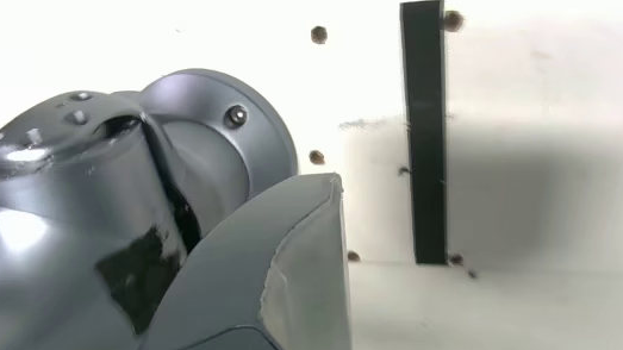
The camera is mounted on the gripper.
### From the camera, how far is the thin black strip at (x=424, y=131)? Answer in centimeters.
About 24.3 centimeters

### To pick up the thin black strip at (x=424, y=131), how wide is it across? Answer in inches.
About 0.7 inches

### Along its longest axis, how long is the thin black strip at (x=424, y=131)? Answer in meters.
About 0.148 meters

